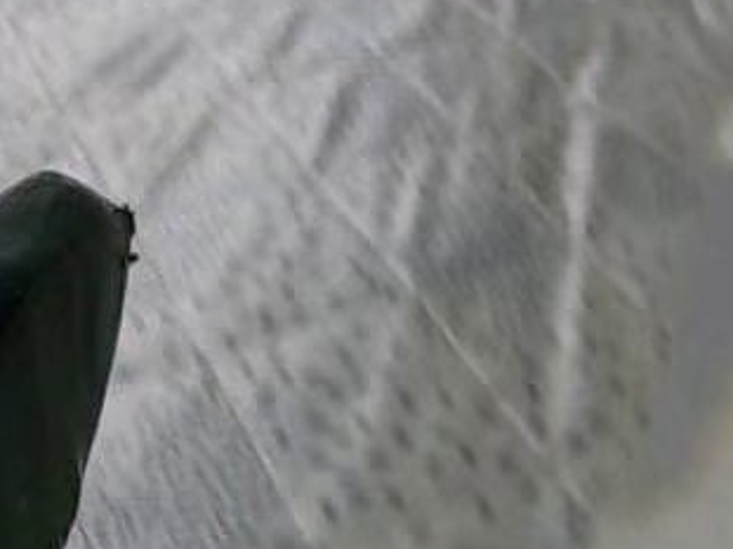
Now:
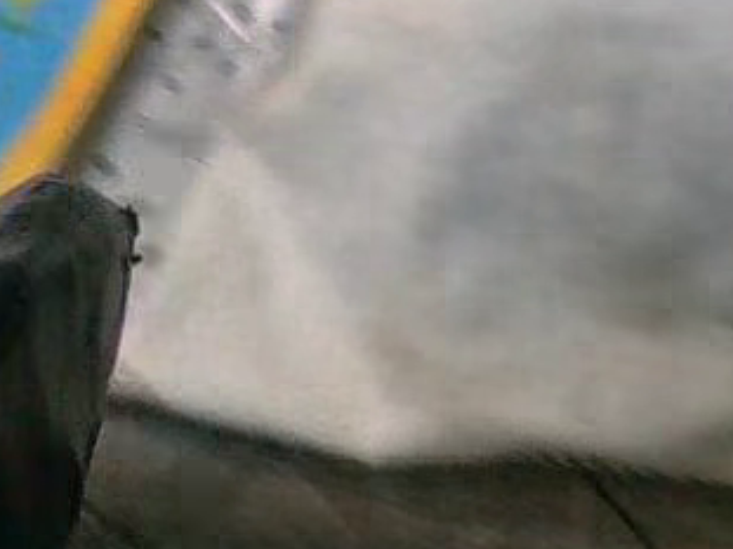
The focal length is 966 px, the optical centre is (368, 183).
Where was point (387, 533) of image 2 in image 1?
out of view
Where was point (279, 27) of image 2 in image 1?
[571, 445]
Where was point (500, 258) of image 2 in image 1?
out of view
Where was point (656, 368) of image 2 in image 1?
out of view
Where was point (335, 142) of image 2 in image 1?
out of view
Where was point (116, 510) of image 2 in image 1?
out of view
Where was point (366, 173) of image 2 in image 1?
out of view
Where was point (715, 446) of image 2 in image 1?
out of view
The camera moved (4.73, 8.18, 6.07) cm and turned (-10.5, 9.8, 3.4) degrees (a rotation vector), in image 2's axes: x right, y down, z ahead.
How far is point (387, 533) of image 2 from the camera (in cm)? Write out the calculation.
In image 1: out of view, so can't triangulate
Depth ≈ 22.8 cm
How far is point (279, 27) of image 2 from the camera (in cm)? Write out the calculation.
In image 1: (571, 445)
Lens distortion: small
Without the rotation = (571, 445) rotated by (10.5, -9.8, -3.4) degrees = (408, 251)
Parallax in y = 251 − 27 = 224 px
Pixels from centre = 251 − 183 = 68 px
Depth = (focal length × move down − pixels from centre × move ahead) ÷ parallax = (966 × 8.18 − 68 × 6.07) ÷ 224 = (7901.88 − 412.76) ÷ 224 = 7489.12 ÷ 224 = 33.4 cm
